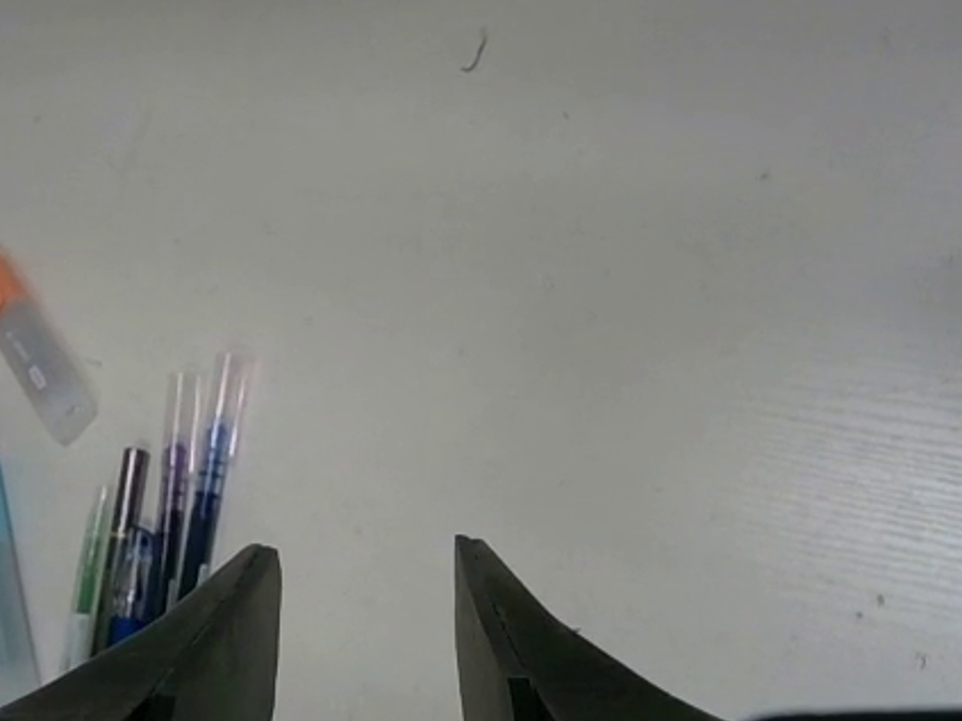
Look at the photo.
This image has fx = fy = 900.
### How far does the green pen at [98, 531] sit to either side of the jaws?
Left: 12 centimeters.

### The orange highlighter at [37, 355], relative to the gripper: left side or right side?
Left.

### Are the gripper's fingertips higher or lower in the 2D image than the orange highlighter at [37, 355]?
Lower.

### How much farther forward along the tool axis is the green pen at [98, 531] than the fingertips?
13 centimeters.

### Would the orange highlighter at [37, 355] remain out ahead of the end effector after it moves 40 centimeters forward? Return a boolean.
False

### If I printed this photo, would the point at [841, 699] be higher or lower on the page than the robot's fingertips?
Lower.

